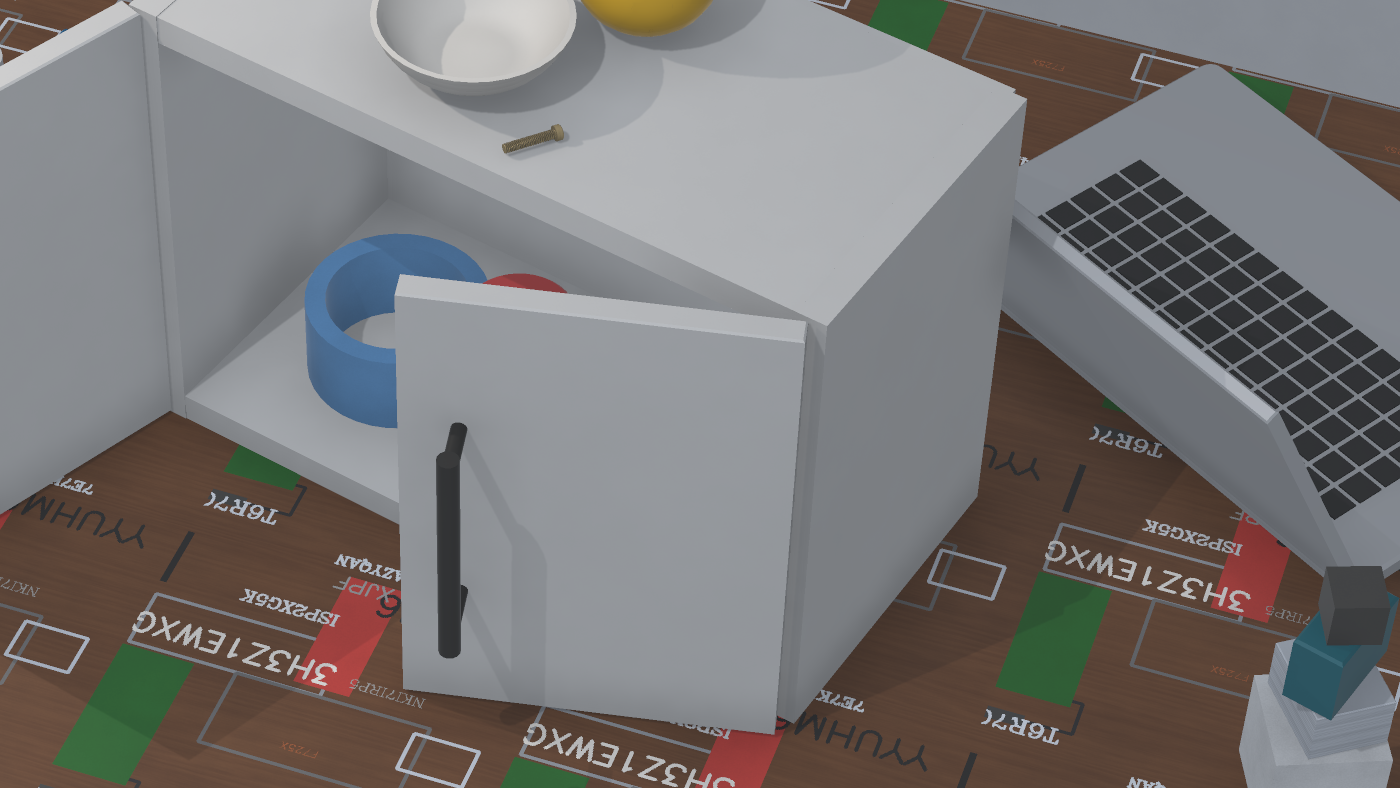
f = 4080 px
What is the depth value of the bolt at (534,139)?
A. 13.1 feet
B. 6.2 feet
B. 6.2 feet

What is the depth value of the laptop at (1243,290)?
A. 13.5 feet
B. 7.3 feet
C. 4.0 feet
B. 7.3 feet

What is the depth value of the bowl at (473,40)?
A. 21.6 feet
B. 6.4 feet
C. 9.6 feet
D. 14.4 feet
B. 6.4 feet

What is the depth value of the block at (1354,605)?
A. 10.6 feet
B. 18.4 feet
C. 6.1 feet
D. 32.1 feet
C. 6.1 feet

